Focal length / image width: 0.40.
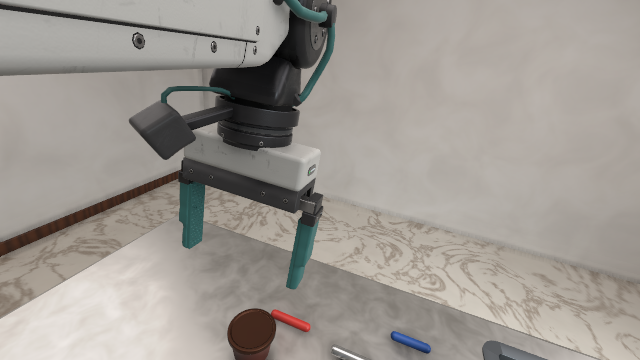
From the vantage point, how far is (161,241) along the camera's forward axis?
0.749m

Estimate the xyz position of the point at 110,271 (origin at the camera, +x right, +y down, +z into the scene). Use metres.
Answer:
(-0.490, 0.214, 0.636)

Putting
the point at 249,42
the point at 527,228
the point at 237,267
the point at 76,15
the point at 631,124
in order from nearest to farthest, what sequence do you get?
1. the point at 76,15
2. the point at 249,42
3. the point at 237,267
4. the point at 631,124
5. the point at 527,228

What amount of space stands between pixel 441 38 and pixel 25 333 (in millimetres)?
2401

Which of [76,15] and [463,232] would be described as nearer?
[76,15]

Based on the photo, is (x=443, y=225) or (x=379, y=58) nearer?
(x=379, y=58)

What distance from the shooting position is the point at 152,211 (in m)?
2.196

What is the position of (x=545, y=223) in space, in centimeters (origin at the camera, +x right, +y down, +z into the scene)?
(177.7, 34.3, 214.3)

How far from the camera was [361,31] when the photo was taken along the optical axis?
2.112 metres

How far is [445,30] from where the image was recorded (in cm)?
192.5

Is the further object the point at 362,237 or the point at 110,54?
the point at 362,237

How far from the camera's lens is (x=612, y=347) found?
152.5 cm

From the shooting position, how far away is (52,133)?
5.656 feet

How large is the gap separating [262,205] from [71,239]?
132.0 centimetres

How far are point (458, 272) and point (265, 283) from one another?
1762 mm

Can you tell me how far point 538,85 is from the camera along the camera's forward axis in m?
1.854

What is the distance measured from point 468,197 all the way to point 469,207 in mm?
93

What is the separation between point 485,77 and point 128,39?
7.690ft

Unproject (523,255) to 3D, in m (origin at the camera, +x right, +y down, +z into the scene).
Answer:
(1.670, 0.619, 2.231)

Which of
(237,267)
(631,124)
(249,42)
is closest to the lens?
(249,42)

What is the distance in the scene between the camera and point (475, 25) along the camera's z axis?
185.7cm

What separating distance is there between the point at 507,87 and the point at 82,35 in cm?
239.2

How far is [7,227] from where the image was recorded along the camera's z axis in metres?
1.631
